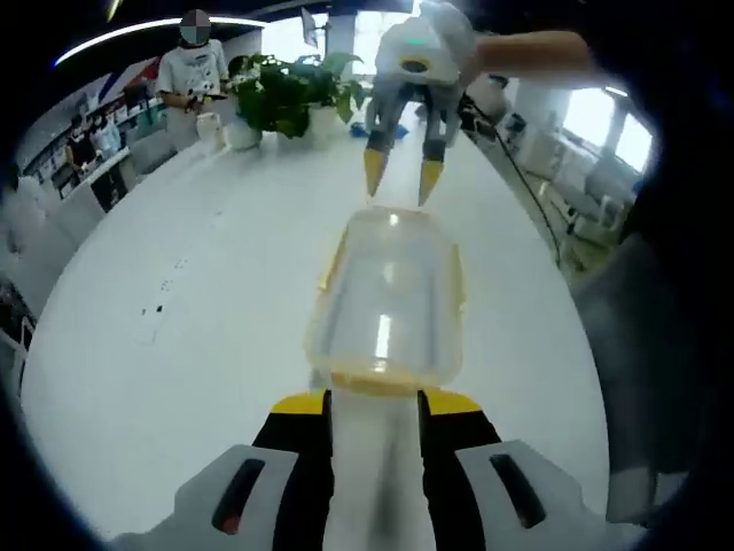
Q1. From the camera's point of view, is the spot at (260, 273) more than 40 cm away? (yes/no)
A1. no

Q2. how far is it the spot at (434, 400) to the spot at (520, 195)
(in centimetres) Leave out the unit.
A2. 277.9

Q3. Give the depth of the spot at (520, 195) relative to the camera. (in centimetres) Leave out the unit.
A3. 219.4

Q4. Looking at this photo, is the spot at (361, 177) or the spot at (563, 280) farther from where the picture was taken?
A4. spot at (361, 177)

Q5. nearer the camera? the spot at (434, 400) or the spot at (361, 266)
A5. spot at (434, 400)

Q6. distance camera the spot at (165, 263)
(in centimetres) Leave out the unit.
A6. 27.8

